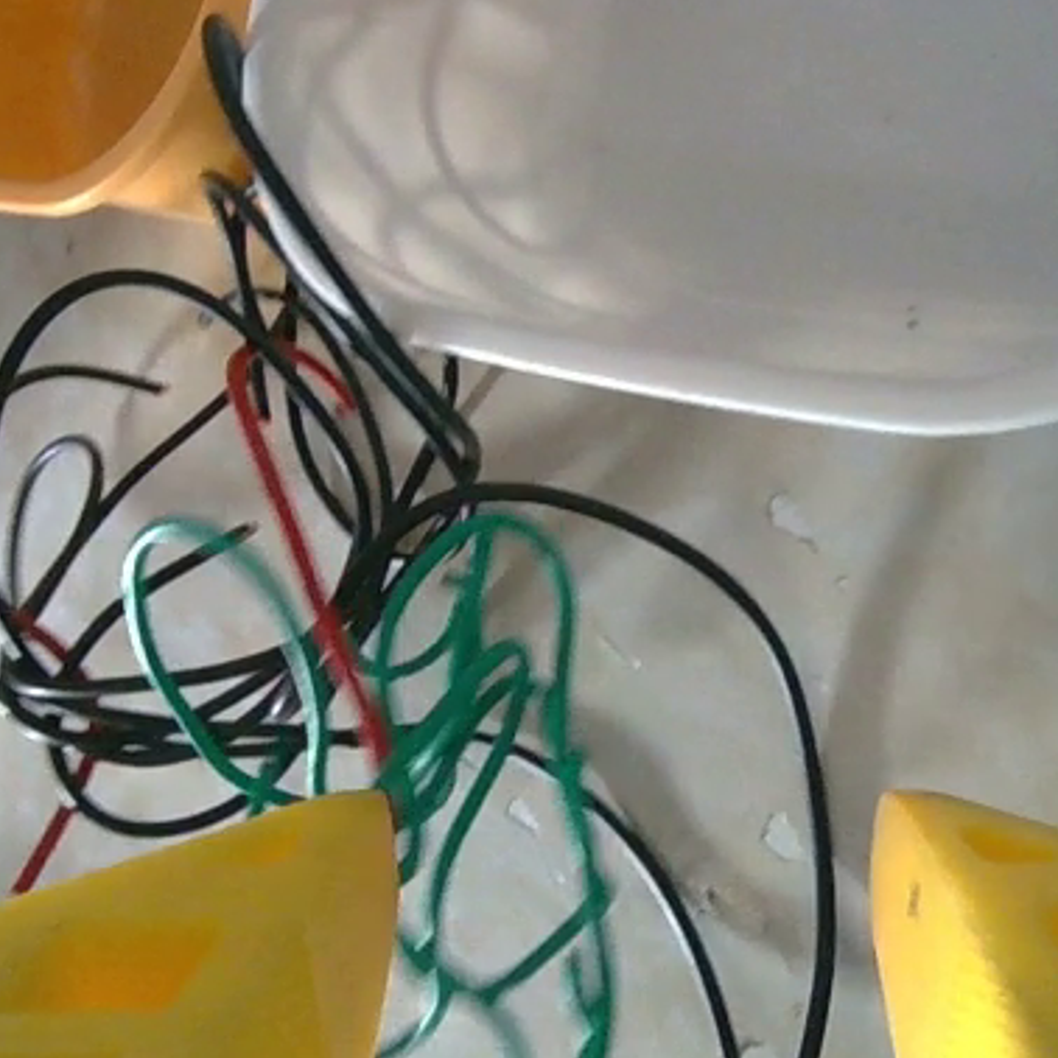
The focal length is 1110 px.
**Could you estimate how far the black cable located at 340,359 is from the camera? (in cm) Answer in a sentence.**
It's 24.5 centimeters away.

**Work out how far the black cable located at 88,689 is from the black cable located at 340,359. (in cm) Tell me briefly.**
Just about 10.4 centimeters.

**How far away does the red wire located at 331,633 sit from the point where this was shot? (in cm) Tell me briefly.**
Maybe 21.1 centimeters.

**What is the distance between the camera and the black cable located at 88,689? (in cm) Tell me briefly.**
About 26.3 centimeters.

